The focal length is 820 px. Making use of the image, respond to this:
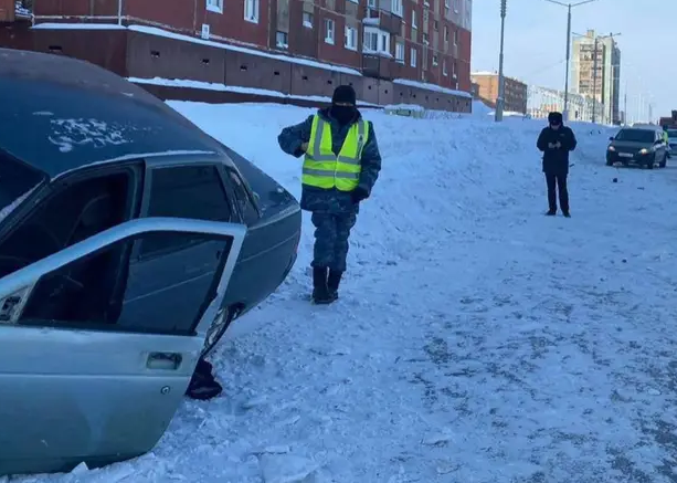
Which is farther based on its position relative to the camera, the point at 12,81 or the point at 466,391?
the point at 466,391

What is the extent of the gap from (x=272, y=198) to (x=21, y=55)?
1.77 meters

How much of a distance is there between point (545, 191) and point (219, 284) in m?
14.3

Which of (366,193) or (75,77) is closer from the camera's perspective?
(75,77)

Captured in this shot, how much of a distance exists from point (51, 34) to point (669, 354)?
23.8 meters

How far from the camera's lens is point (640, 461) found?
384 cm

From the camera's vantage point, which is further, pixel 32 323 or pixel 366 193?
pixel 366 193

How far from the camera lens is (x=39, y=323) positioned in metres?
2.96

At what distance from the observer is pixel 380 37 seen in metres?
43.2

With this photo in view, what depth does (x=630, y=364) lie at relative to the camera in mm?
5291

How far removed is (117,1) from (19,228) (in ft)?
76.4

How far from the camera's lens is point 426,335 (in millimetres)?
6018

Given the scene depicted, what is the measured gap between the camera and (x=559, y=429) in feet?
13.8

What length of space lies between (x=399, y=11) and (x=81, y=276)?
152ft

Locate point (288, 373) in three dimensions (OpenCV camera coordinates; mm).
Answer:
(-302, 799, 4974)

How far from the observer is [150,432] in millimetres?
3456

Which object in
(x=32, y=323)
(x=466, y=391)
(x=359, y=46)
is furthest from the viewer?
(x=359, y=46)

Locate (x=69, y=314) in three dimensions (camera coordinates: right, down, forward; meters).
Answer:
(-1.10, 0.30, 3.34)

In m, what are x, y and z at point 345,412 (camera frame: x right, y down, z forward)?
(0.04, 0.92, 4.40)

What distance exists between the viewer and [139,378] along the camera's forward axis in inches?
127

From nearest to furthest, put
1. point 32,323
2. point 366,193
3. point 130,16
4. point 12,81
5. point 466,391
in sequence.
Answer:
point 32,323, point 12,81, point 466,391, point 366,193, point 130,16

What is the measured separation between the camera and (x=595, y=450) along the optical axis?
13.0 feet

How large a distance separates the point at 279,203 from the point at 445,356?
4.94 feet
